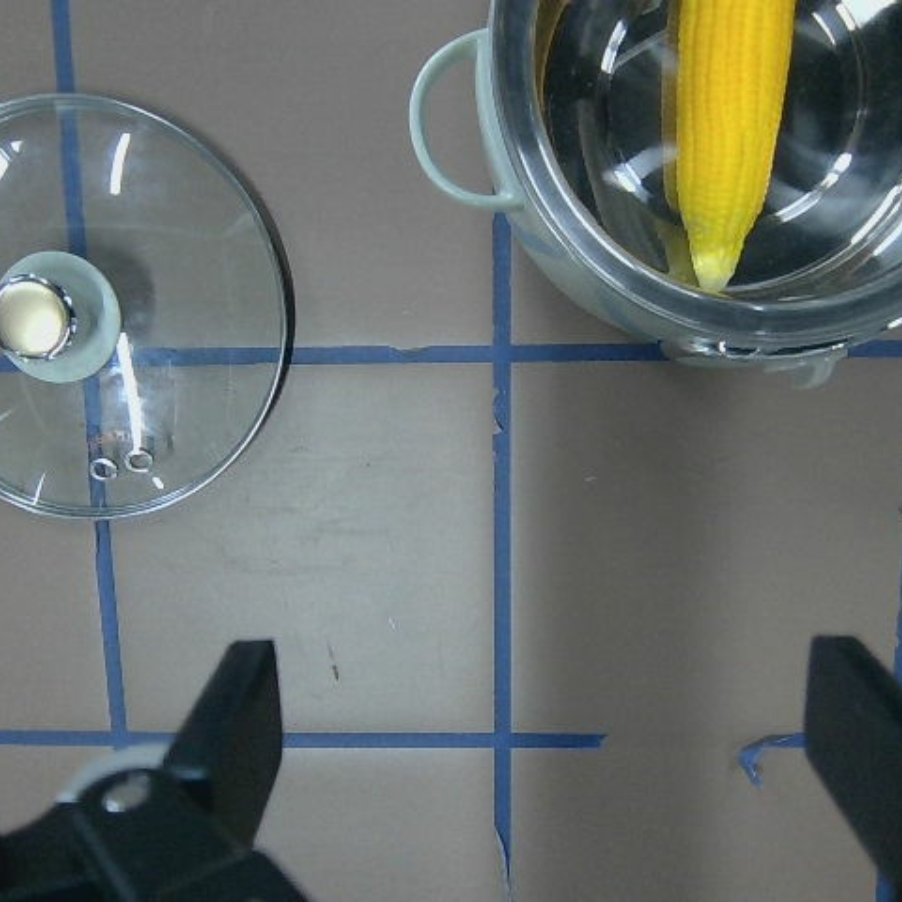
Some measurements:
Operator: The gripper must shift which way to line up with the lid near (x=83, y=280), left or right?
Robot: I'm going with left.
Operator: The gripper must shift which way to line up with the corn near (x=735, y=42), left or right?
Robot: I'm going with right.
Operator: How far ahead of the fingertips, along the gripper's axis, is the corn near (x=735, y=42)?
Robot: 26.7 cm.
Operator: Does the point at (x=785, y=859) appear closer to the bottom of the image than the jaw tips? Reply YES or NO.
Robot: YES.
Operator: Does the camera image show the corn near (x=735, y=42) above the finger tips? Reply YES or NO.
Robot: YES.
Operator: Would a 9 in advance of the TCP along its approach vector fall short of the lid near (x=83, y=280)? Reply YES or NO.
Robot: YES
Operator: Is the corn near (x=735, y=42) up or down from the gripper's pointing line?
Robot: Move up.
